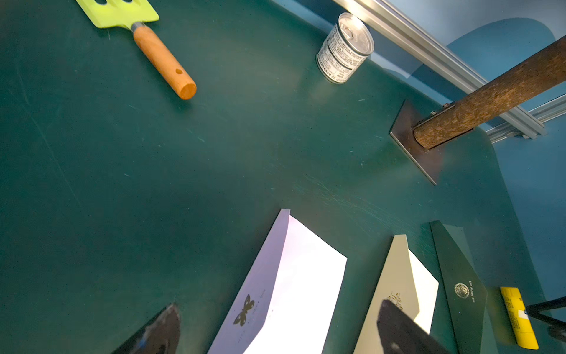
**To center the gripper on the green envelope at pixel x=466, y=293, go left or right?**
right

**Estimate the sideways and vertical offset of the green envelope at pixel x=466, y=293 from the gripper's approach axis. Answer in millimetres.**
right by 284 millimetres / down by 179 millimetres

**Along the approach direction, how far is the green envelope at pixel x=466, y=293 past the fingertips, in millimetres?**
138 millimetres

